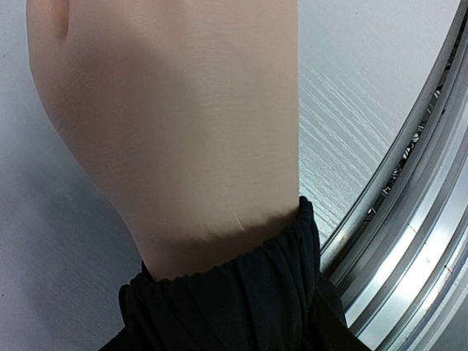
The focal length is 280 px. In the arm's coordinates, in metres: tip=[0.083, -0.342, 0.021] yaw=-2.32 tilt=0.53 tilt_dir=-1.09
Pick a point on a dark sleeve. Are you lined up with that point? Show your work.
Dark sleeve: at (228, 302)
Spot straight below the gripper: (226, 272)
Gap right in the image ≈ -0.009 m
Gap up in the image ≈ 0.017 m (as if seen from straight overhead; perspective puts the point's pixel below the landing spot)
Image right, in the arm's axes = (cos(yaw), sin(yaw)) = (cos(-2.32), sin(-2.32)) = (-0.681, -0.732)
Image up, in the arm's axes = (-sin(yaw), cos(yaw)) = (0.732, -0.681)
Move = gap right × image right + gap up × image up = -0.009 × (-0.681, -0.732) + 0.017 × (0.732, -0.681) = (0.019, -0.005) m
New position = tip + move = (0.083, -0.342) + (0.019, -0.005) = (0.102, -0.347) m
Length of the move = √(0.019² + (-0.005)²) = 0.01965 m
Lined up (within 0.02 m)? 0.01965 < 0.02, so yes
